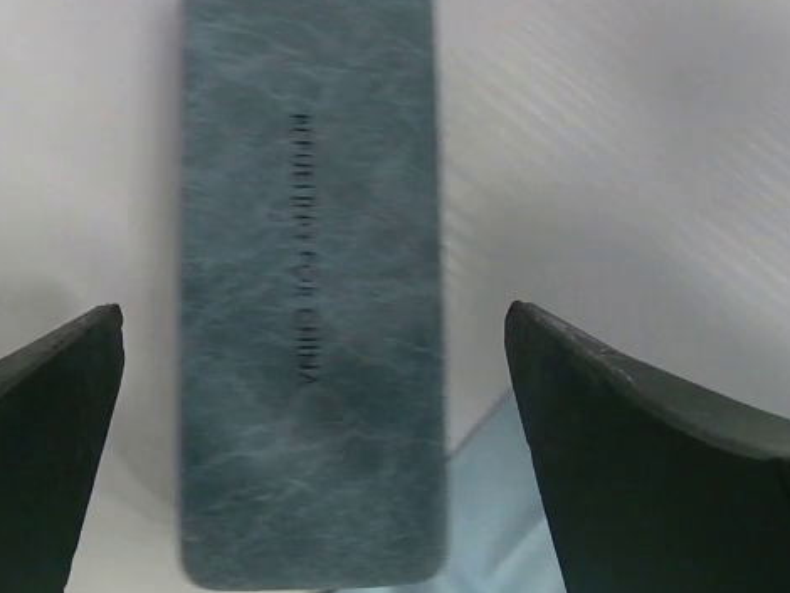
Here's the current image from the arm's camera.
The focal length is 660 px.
gap fingertips the light blue cloth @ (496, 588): 4.2in
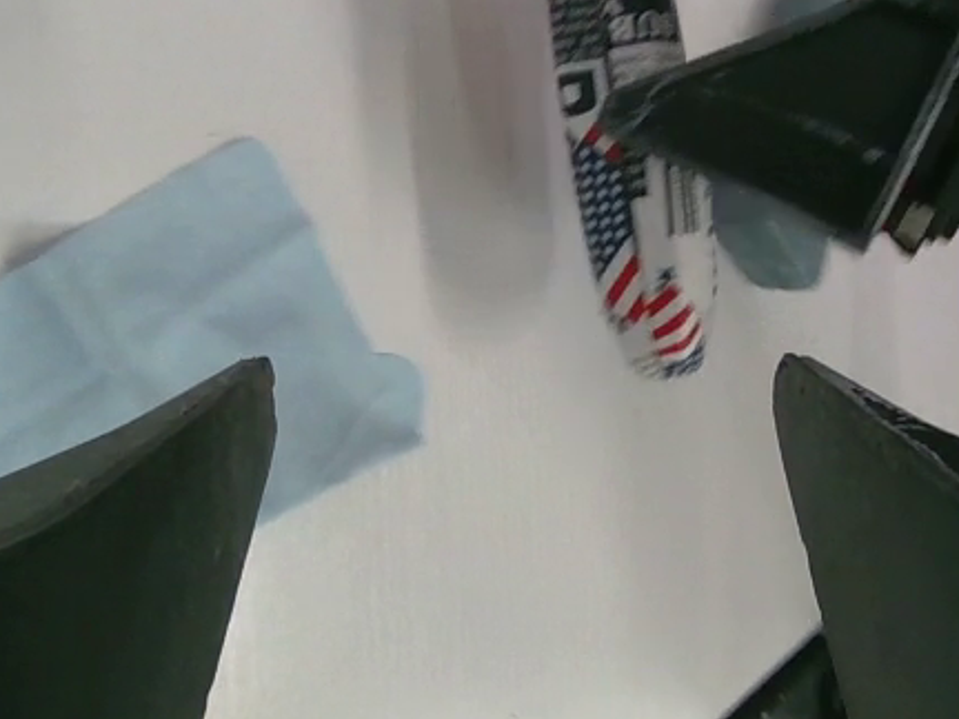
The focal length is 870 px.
gap fingertips the light blue cloth @ (203, 276): 4.2in
